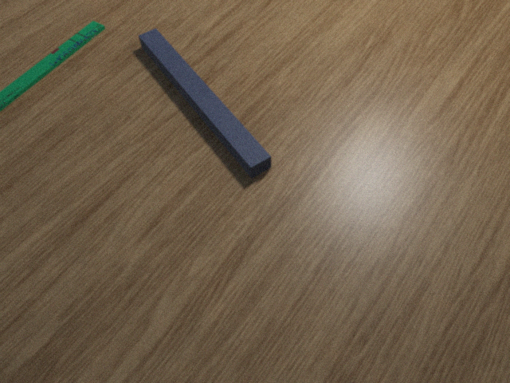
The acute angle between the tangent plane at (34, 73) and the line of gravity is 89 deg.
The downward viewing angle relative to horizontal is 55 deg.
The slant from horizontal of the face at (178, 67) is 0 deg.
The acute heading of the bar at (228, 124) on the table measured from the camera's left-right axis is 56 deg.
